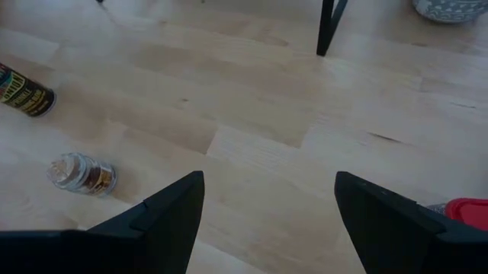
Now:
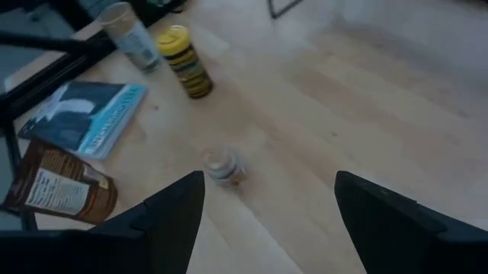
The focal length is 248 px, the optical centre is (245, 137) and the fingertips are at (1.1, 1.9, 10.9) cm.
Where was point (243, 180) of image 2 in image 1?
[111, 178]
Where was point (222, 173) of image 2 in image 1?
[76, 183]
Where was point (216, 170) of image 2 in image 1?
[64, 181]
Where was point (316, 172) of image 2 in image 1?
[180, 143]
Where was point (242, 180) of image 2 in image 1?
[109, 178]
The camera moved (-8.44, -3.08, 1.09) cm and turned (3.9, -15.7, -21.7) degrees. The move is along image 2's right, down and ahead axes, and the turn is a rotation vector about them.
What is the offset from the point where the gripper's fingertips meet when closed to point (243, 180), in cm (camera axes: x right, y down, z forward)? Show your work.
Match in image 1: (111, 178)
Lens distortion: small
Without the rotation = (111, 178) rotated by (-3.9, 15.7, 21.7) degrees = (179, 154)
Disparity in x = 179 − 243 = -64 px
Pixels from centre = 179 − 245 = -66 px
Depth = (focal length × move right − pixels from centre × move ahead) / disparity = (248 × (-8.44) − (-66) × 1.09) / (-64) = (-2093.12 − (-71.94)) / (-64) = -2021.18 / (-64) = 31.6 cm
Right of the camera = (x − centre x) × depth / focal length = (243 − 245) × 31.6 / 248 = -0.3 cm
Down from the camera = (y − centre y) × depth / focal length = (180 − 137) × 31.6 / 248 = 5.5 cm
Offset = (right, down, depth) − fingertips = (-0.3, 5.5, 31.6) − (1.1, 1.9, 10.9) = (-1.4, 3.6, 20.7) cm
Would closing now pinch that exact spot? no
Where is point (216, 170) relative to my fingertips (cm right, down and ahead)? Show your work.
Match in image 1: (64, 181)
Lens distortion: small
Without the rotation = (64, 181) rotated by (-3.9, 15.7, 21.7) degrees = (145, 142)
Disparity in x = 145 − 216 = -71 px
Pixels from centre = 145 − 245 = -100 px
Depth = (focal length × move right − pixels from centre × move ahead) / disparity = (248 × (-8.44) − (-100) × 1.09) / (-71) = (-2093.12 − (-109)) / (-71) = -1984.12 / (-71) = 27.9 cm
Right of the camera = (x − centre x) × depth / focal length = (216 − 245) × 27.9 / 248 = -3.3 cm
Down from the camera = (y − centre y) × depth / focal length = (170 − 137) × 27.9 / 248 = 3.7 cm
Offset = (right, down, depth) − fingertips = (-3.3, 3.7, 27.9) − (1.1, 1.9, 10.9) = (-4.4, 1.8, 17.0) cm
Would closing now pinch that exact spot? no
